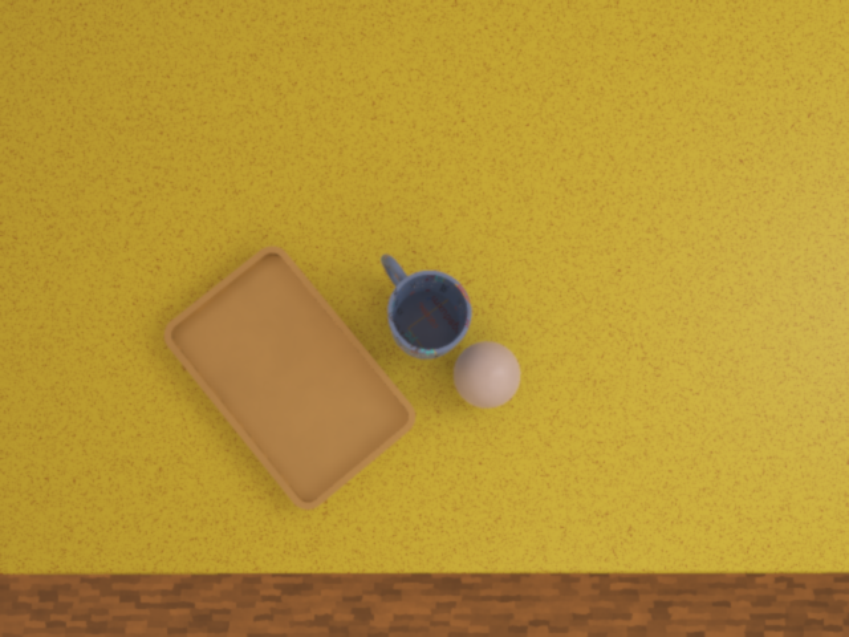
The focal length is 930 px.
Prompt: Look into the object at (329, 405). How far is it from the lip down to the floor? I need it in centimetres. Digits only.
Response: 1.8

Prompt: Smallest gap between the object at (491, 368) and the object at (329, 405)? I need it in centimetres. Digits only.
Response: 4.7

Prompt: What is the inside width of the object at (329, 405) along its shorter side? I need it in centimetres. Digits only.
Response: 13.7

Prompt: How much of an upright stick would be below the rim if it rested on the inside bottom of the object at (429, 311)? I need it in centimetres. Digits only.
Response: 9.4

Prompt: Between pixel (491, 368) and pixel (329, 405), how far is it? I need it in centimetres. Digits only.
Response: 17.4

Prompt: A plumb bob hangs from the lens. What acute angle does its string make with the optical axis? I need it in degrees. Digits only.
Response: 7

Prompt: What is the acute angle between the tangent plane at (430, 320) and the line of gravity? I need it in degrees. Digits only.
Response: 90

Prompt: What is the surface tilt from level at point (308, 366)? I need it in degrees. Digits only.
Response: 0

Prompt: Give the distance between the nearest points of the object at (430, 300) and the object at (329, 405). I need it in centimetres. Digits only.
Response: 2.8

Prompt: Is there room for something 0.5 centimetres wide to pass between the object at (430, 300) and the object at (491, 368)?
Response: yes

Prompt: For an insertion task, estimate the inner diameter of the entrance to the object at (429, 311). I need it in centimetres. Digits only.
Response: 7.1

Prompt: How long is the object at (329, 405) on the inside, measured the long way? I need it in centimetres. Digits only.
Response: 22.4

